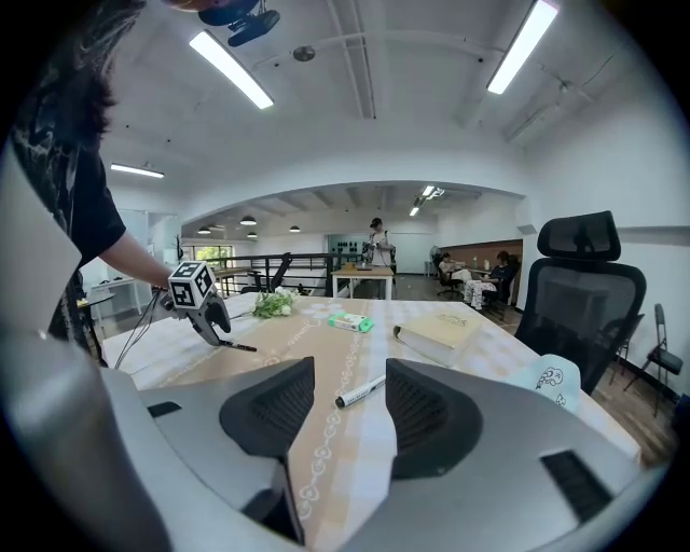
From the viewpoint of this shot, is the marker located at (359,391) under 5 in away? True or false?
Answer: False
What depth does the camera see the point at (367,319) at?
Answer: The depth is 19.5 in.
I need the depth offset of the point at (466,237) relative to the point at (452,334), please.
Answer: Roughly 149.7 in farther from the camera.
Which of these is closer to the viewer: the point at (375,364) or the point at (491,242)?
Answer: The point at (375,364) is closer to the camera.
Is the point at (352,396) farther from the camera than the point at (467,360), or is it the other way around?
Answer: The point at (467,360).
